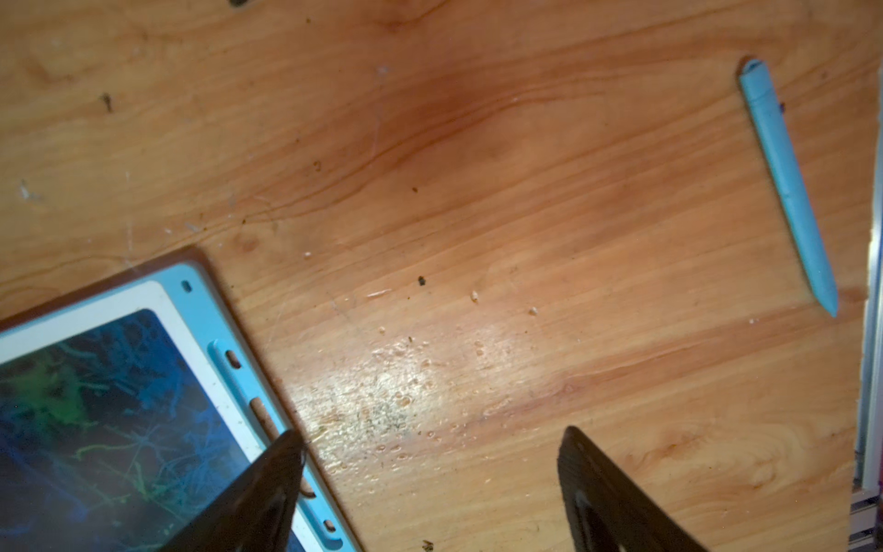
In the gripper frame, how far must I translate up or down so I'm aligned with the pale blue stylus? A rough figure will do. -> Shift 95mm up to line up.
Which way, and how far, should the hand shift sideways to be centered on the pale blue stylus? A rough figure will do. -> Maybe 123mm to the right.
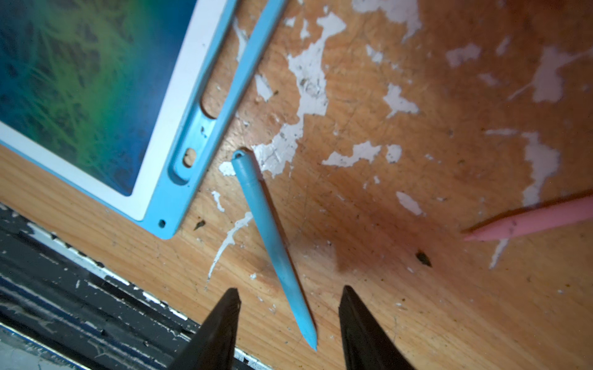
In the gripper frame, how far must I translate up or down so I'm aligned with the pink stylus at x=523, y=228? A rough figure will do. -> Shift 33mm up to line up.
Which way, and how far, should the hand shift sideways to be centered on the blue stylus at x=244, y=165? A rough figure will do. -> Maybe 20mm to the left.
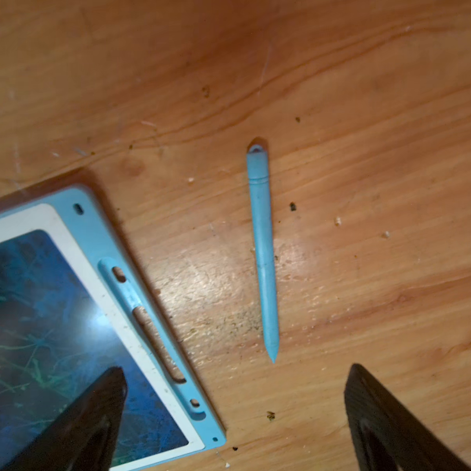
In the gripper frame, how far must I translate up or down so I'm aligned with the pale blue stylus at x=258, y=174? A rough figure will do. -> Shift 57mm up to line up.
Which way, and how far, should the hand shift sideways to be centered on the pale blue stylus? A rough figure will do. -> Maybe 8mm to the right.
